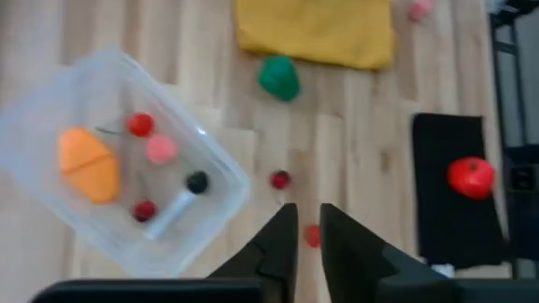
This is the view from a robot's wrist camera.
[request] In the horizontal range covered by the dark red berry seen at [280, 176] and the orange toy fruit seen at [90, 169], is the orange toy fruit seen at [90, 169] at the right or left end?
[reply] left
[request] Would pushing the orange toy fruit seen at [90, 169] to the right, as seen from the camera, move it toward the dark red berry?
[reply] yes
